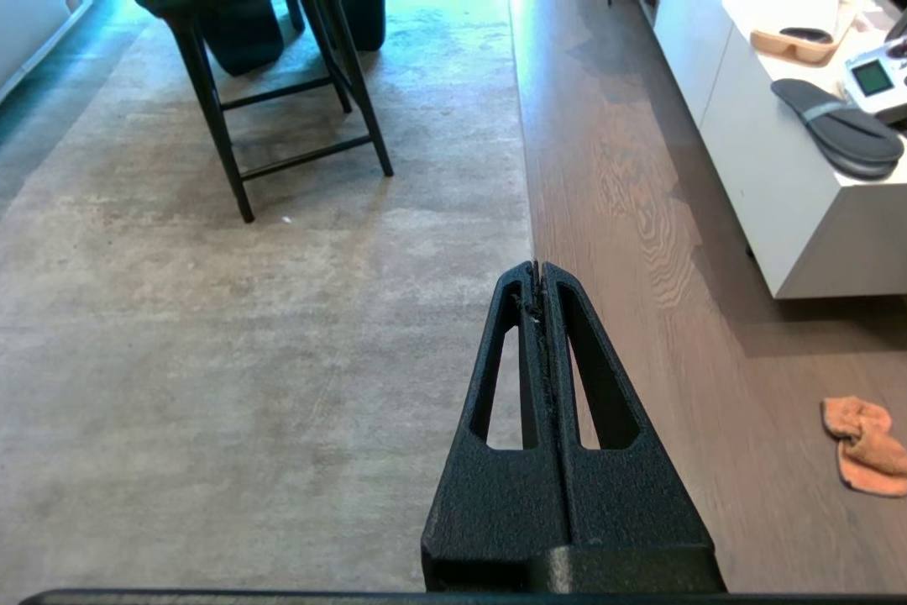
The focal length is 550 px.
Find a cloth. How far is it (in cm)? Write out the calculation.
Pixel: (867, 449)
Opposite edges: (837, 461), (890, 434)
Size in pixels = √((890 - 837)² + (461 - 434)²) = 59 px
Physical size ≈ 10.6 cm
Depth = focal length × physical size / size in pixels = 550 × 10.6 / 59 = 98.8 cm
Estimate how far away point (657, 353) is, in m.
1.170
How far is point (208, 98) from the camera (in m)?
1.211
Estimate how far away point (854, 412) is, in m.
1.045
